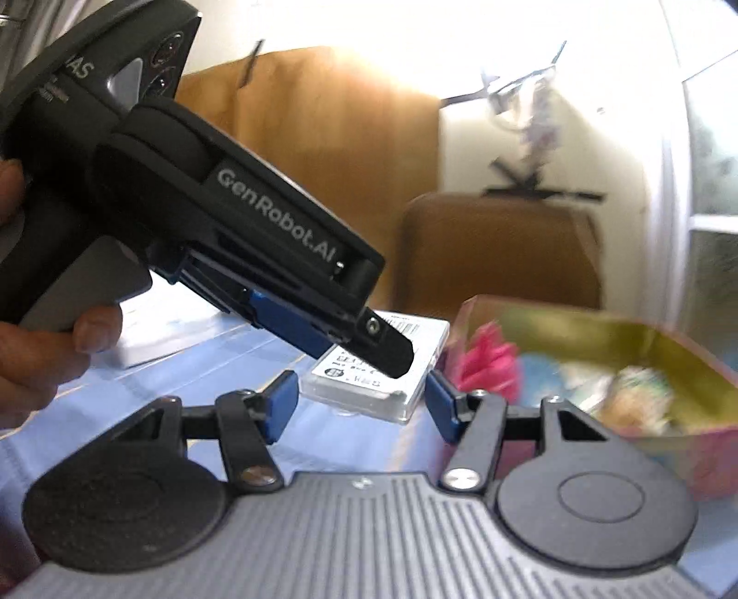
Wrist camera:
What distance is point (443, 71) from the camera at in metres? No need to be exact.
0.51 meters
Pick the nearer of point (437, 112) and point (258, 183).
point (258, 183)
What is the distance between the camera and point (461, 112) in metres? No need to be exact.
0.52 meters
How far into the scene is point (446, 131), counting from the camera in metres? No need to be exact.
0.54 meters
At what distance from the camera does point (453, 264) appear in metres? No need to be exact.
0.54 meters
